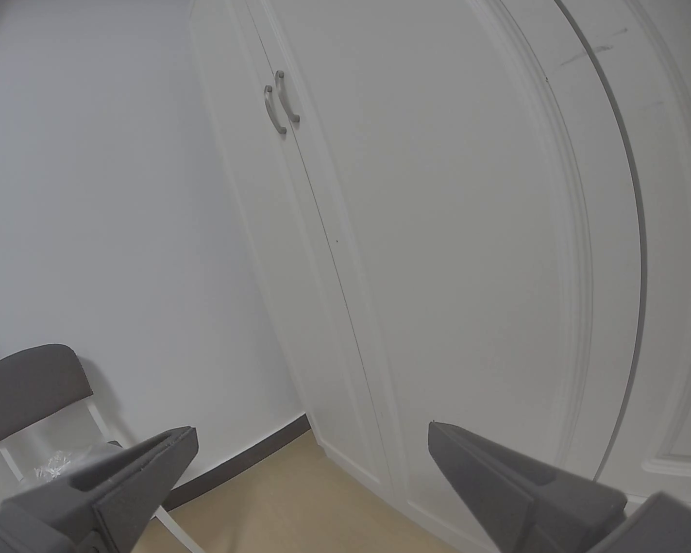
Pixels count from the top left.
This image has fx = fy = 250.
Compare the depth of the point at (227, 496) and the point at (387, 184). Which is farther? The point at (227, 496) is further.
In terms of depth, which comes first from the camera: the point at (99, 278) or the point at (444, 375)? the point at (444, 375)
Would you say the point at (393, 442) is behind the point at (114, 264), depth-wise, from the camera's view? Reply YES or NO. NO
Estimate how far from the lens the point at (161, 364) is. Looks like 68.6 cm.
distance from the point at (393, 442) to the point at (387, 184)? ~48.9 cm
